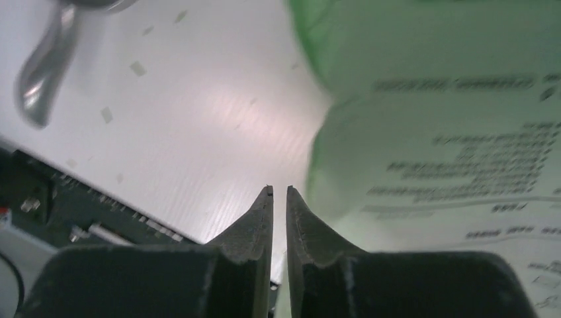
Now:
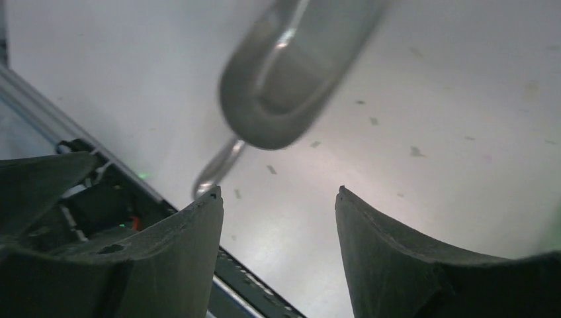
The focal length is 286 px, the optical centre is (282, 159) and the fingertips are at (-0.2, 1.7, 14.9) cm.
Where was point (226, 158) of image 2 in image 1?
[57, 41]
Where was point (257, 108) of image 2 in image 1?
out of view
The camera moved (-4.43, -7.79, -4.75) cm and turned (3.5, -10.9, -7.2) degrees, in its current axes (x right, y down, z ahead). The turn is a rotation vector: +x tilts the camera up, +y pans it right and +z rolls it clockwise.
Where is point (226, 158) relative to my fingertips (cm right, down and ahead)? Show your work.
Match in image 1: (57, 41)
Lens distortion: small
Without the rotation = (57, 41) rotated by (-3.5, 10.9, 7.2) degrees = (151, 52)
Shift in y = 52 - 158 = -106 px
Pixels from centre = 52 - 159 = -107 px
Depth = (focal length * move down - pixels from centre * move ahead) / shift = (286 * (-7.79) - (-107) * (-4.75)) / (-106) = (-2227.94 - 508.25) / (-106) = -2736.19 / (-106) = 25.8 cm
Right of the camera = (x - centre x) * depth / focal length = (226 - 282) * 25.8 / 286 = -5.1 cm
Down from the camera = (y - centre y) * depth / focal length = (158 - 159) * 25.8 / 286 = -0.1 cm
From the fingertips = (right, down, depth) - fingertips = (-5.1, -0.1, 25.8) - (-0.2, 1.7, 14.9) = (-4.9, -1.8, 10.9) cm
Is that point where the fingertips would close? no
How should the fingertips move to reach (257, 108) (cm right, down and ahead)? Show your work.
Match in image 1: out of view, so can't triangulate
Depth ≈ 24.6 cm
Right of the camera = (x - centre x) * depth / focal length = (257 - 282) * 24.6 / 286 = -2.2 cm
Down from the camera = (y - centre y) * depth / focal length = (108 - 159) * 24.6 / 286 = -4.4 cm
From the fingertips = (right, down, depth) - fingertips = (-2.2, -4.4, 24.6) - (-0.2, 1.7, 14.9) = (-2.0, -6.1, 9.7) cm
Is that point where the fingertips would close? no
